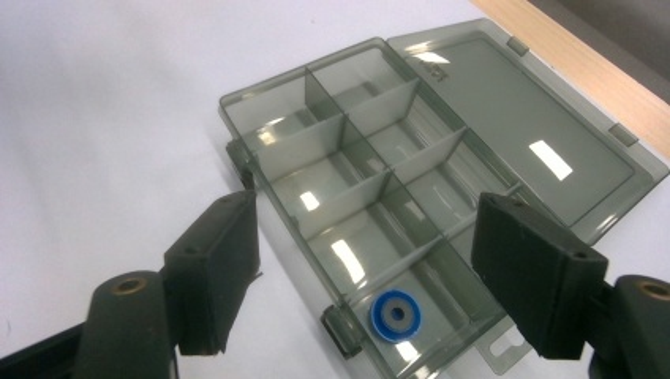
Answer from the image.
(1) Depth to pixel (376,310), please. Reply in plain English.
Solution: 19.7 centimeters from the camera.
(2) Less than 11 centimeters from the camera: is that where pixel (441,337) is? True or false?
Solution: false
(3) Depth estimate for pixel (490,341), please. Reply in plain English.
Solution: Close to 16.1 centimeters.
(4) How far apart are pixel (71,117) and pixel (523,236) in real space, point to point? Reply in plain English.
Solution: Roughly 29.7 centimeters.
